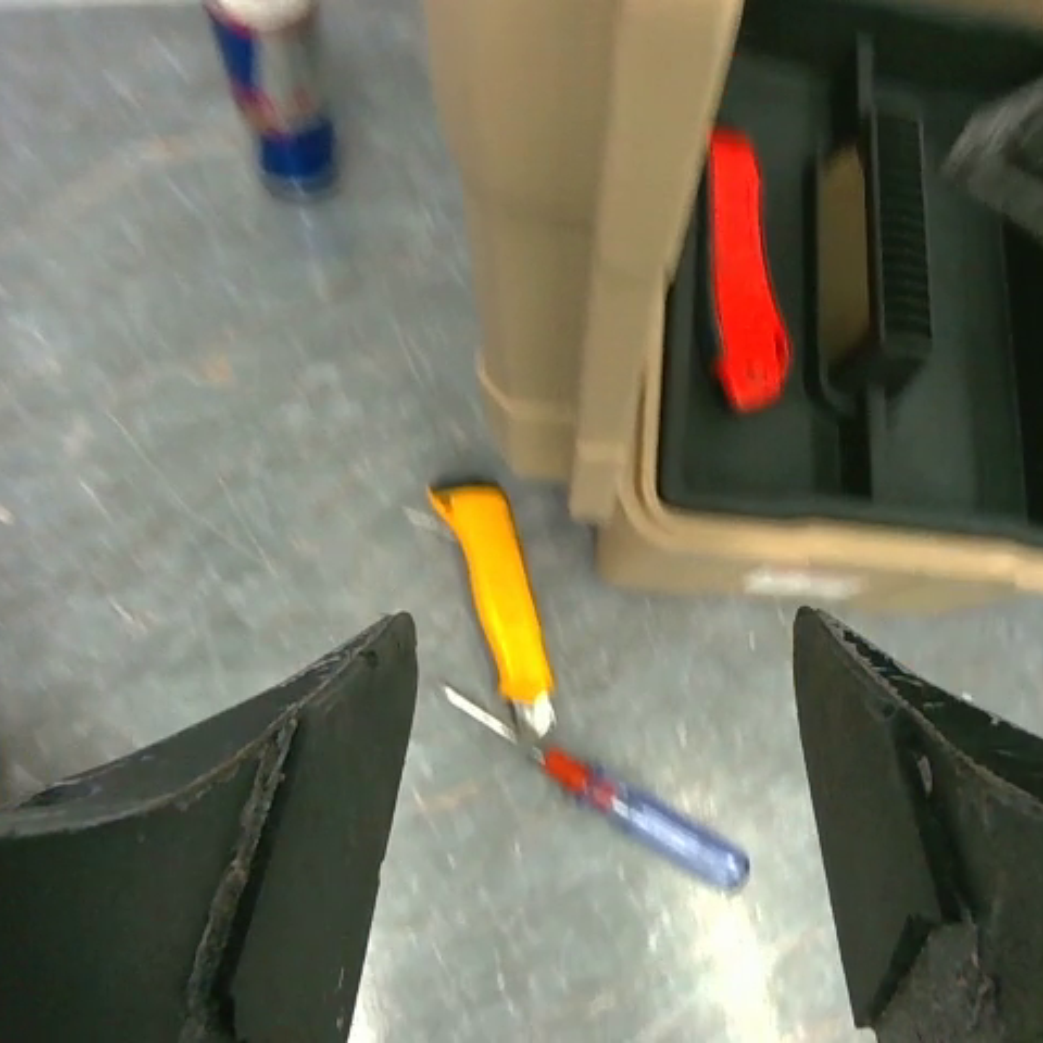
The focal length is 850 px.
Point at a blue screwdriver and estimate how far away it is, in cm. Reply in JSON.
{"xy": [672, 835], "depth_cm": 43.1}
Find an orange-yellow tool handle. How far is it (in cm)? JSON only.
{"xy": [474, 509], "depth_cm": 45.3}
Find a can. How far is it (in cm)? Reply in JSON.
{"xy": [266, 38], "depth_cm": 39.7}
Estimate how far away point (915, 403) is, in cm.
40.1
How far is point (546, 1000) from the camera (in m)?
0.413
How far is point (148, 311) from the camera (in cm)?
47.2
